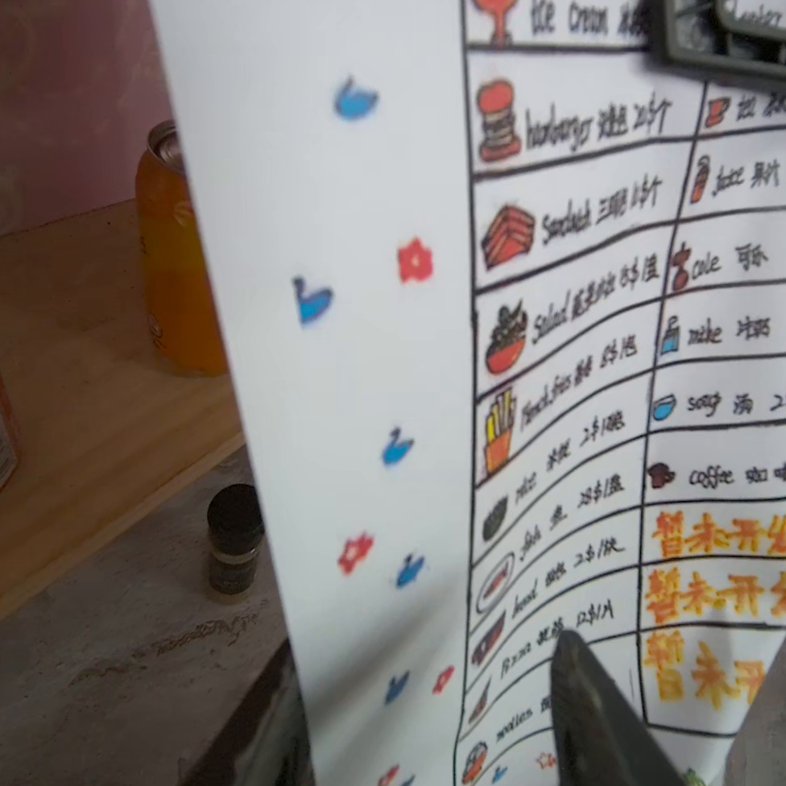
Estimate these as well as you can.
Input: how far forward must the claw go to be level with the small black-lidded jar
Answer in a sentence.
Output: Along where the gripper points, the separation between its tips and the small black-lidded jar is 222 mm.
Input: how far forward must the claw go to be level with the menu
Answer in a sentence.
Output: Along where the gripper points, the separation between its tips and the menu is 31 mm.
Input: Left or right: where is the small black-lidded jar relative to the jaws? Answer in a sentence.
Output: In the photo, the small black-lidded jar is found to the left of the gripper.
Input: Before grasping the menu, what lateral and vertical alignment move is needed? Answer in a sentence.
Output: Centering the claw on the menu means moving it 14 mm right and 63 mm up.
